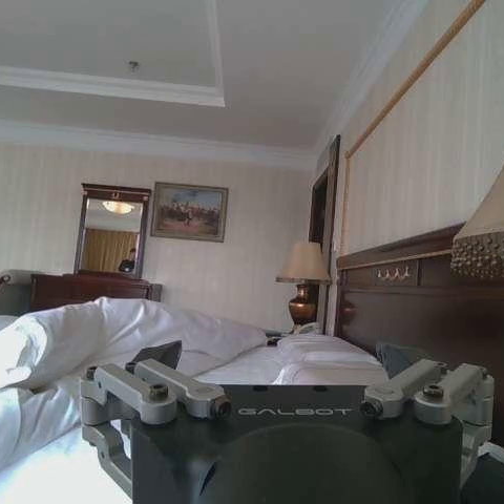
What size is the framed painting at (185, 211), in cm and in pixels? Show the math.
Physical size ≈ 74.8 cm
Endpoints: (154, 209), (225, 215)
Size in the image = sqrt((225 - 154)^2 + (215 - 209)^2) = 71 px
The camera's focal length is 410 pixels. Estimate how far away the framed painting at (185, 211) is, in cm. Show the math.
Depth = focal length * physical size / size in the image = 410 * 74.8 / 71 = 431.9 cm
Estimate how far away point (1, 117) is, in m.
4.20
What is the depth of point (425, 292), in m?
1.45
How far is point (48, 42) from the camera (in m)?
2.99
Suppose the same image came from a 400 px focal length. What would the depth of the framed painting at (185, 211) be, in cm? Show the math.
Depth = focal length * physical size / size in the image = 400 * 74.8 / 71 = 421.4 cm
